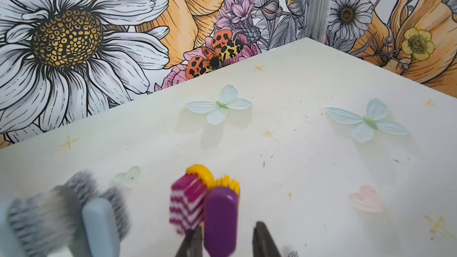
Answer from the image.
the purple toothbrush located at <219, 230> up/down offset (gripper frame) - 1 cm up
